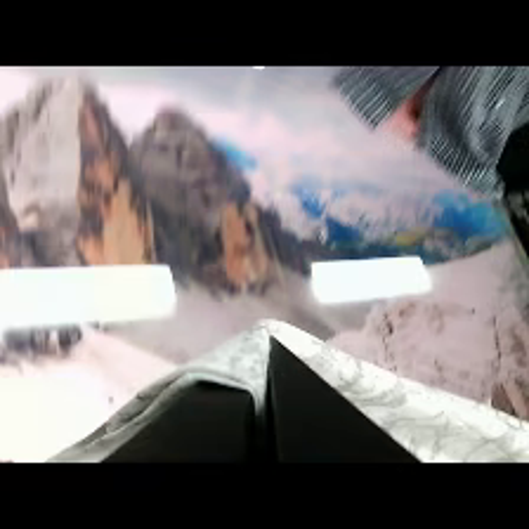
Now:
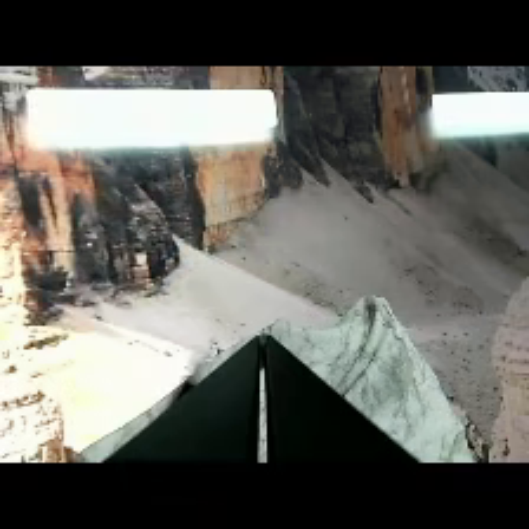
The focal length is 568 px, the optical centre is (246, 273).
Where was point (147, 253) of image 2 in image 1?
[58, 332]
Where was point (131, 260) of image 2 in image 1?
[46, 336]
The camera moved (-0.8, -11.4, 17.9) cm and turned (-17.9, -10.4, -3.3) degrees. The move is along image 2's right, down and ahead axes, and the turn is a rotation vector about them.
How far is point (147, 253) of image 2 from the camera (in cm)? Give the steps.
In image 1: (58, 332)
Lens distortion: small
Corrected for the turn = (58, 332) rotated by (17.9, 10.4, 3.3) degrees = (167, 146)
Parallax in y = 146 - 253 = -107 px
Pixels from centre = 146 - 273 = -127 px
Depth = (focal length × move down - pixels from centre × move ahead) / parallax = (568 × (-11.4) - (-127) × 17.9) / (-107) = (-6475.2 - (-2273.3)) / (-107) = -4201.9 / (-107) = 39.3 cm
